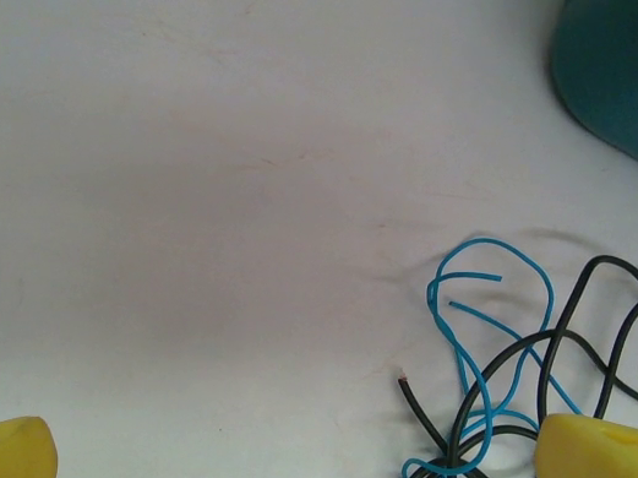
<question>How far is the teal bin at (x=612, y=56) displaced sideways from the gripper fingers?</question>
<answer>Maybe 4.9 inches to the right.</answer>
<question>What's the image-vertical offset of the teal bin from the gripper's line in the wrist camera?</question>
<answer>About 2.5 inches up.</answer>
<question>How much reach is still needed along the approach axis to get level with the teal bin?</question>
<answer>5.2 inches more.</answer>
